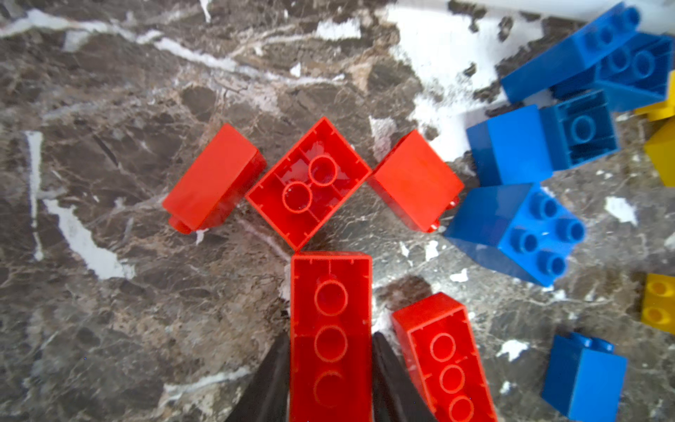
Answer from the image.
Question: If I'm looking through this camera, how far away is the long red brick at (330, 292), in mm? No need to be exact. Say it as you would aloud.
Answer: ninety-one millimetres

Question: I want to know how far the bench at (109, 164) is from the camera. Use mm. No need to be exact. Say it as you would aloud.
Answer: one hundred fourteen millimetres

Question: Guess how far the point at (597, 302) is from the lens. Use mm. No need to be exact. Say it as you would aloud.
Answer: one hundred fifty-two millimetres

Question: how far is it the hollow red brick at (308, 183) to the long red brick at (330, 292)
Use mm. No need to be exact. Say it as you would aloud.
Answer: forty-five millimetres

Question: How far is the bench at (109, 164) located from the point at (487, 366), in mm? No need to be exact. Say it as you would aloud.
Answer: two hundred thirty millimetres

